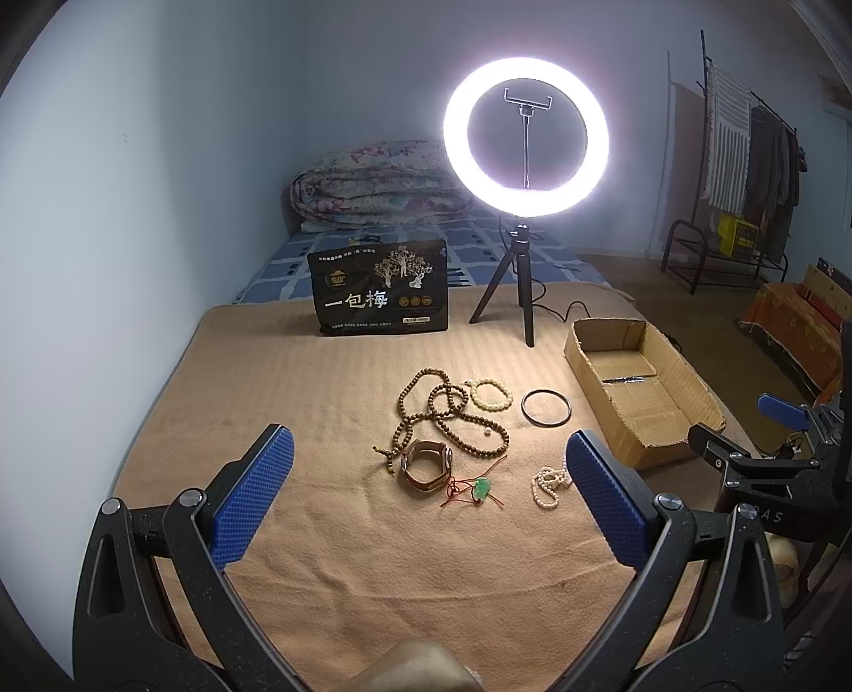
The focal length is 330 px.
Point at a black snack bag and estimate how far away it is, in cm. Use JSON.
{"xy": [388, 287], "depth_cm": 56.4}
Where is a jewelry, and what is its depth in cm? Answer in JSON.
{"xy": [548, 479], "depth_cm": 33.4}
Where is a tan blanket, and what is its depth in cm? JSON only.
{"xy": [353, 563], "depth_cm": 25.8}
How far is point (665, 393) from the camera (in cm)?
42.3
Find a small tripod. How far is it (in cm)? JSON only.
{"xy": [519, 250], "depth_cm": 52.9}
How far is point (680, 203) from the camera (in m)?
1.69
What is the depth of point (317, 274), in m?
0.54
